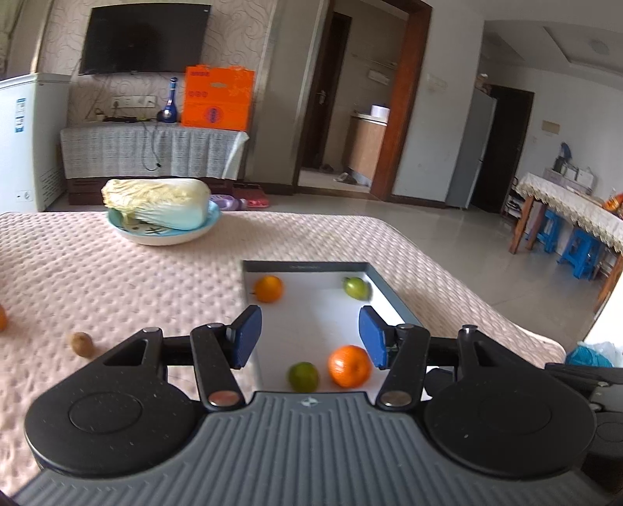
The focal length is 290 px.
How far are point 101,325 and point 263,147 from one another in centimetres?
203.8

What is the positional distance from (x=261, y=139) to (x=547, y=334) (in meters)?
2.349

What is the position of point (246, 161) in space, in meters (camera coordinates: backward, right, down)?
(-2.106, -0.481, -0.623)

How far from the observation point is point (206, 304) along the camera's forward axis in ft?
1.034

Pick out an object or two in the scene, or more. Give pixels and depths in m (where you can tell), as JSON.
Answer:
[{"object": "blue plate", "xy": [164, 233]}, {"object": "cabbage", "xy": [155, 202], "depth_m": 0.408}, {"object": "kiwi", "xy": [81, 344], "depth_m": 0.191}, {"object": "green fruit", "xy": [356, 288], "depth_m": 0.369}, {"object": "orange", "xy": [1, 317]}, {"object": "shallow white box", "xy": [311, 311], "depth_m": 0.337}]

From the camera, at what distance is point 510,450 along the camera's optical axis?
3.6 cm

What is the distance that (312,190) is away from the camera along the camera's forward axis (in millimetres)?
2606

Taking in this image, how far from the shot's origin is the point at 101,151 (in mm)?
1355

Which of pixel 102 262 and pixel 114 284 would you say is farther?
pixel 102 262

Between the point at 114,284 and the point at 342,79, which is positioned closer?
the point at 114,284

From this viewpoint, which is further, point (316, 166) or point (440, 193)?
point (316, 166)

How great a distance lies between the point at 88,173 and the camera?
1381 millimetres

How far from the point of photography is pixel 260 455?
4.3cm

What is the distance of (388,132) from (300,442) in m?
2.919

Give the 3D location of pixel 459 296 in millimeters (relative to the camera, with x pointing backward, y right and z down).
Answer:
(-428, 246, 88)

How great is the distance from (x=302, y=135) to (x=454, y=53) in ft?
6.097

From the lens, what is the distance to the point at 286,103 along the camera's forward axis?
2.002 meters

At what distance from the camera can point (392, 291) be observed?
1.094 ft
